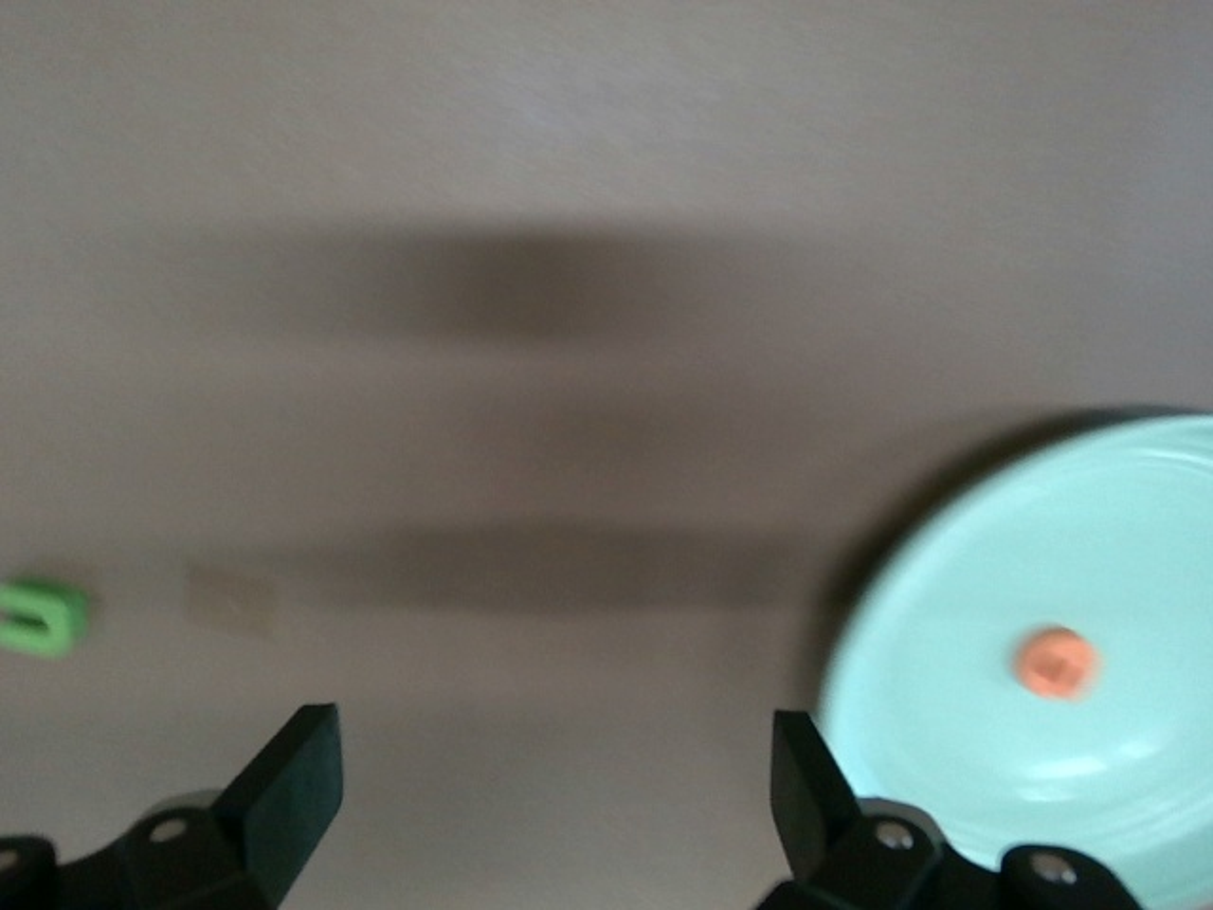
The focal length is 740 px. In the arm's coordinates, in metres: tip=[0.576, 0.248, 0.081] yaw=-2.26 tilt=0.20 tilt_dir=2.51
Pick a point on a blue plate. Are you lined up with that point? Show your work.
Blue plate: at (1085, 539)
Going straight down, the gripper lands at: (572, 555)
Offset right in the picture: about 0.169 m
Offset up in the picture: about 0.006 m
Picture right, in the arm's axes = (cos(yaw), sin(yaw)) = (cos(-2.26), sin(-2.26)) = (-0.636, -0.772)
Picture up, in the arm's axes = (-sin(yaw), cos(yaw)) = (0.772, -0.636)
Move = offset right * picture right + offset up * picture up = 0.169 * (-0.636, -0.772) + 0.006 * (0.772, -0.636) = (-0.103, -0.134) m
Target = tip + move = (0.576, 0.248) + (-0.103, -0.134) = (0.473, 0.114) m
Length of the move = sqrt((-0.103)^2 + (-0.134)^2) = 0.169 m
Lined up (within 0.02 m)? 0.169 >= 0.02, so no
